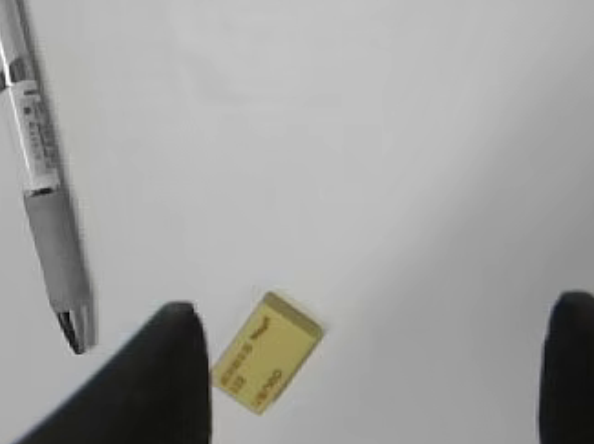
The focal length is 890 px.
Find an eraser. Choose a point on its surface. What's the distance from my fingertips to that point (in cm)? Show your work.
Where the fingertips would meet: at (376, 366), depth ≈ 12.1 cm
Eraser: at (278, 335), depth ≈ 27.8 cm
Ahead = object depth - fingertip depth = 27.8 - 12.1 = 15.7 cm
Right of the fingertips ≈ -3.2 cm
Down from the fingertips ≈ 2.3 cm
Distance = sqrt(ahead^2 + right^2 + down^2) = sqrt(15.7^2 + (-3.2)^2 + 2.3^2) = 16.2 cm
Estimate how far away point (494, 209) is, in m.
0.276
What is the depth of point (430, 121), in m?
0.273
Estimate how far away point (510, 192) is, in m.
0.275
